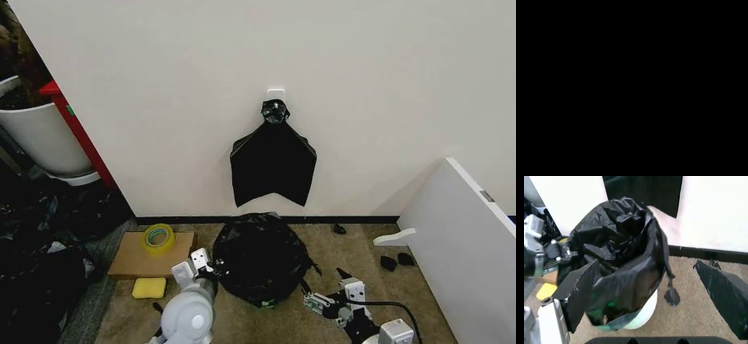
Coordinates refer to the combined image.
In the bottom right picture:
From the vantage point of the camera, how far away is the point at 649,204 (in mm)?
490

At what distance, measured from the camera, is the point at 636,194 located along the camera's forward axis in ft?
1.524

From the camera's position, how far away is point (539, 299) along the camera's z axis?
0.561m

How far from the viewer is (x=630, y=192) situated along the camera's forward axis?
459mm
